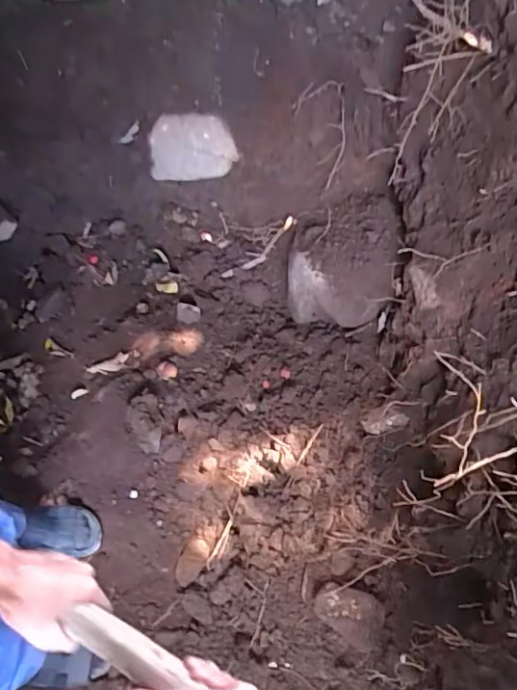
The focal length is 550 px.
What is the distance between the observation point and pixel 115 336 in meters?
1.321

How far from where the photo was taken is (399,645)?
0.846m

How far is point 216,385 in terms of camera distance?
1.229 meters

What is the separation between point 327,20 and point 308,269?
1.436 feet

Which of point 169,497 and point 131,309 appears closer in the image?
point 169,497

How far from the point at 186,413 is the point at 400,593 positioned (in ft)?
1.880

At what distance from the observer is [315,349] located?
119.5 cm

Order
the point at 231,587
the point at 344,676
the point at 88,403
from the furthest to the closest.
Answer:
the point at 88,403
the point at 231,587
the point at 344,676

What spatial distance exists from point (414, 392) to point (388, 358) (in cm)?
10.7

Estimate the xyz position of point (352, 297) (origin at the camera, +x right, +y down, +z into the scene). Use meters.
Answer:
(0.193, -0.095, 1.124)

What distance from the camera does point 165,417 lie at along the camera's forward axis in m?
1.205

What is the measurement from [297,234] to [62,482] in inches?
29.55

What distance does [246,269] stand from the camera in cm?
134.7

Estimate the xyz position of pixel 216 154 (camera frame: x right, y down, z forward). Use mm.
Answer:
(-92, -417, 1261)

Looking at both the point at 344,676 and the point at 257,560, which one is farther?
the point at 257,560

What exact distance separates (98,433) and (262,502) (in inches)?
16.19

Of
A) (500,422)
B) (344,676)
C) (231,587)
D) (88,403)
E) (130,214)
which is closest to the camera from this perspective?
(500,422)

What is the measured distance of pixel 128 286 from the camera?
1392 mm

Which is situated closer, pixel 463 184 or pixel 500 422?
pixel 500 422

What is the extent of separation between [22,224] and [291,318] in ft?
2.206

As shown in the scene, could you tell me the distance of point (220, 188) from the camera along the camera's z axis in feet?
4.297

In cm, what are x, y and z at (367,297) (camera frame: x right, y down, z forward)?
(21.9, -9.4, 110.5)

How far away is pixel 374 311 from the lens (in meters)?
1.136
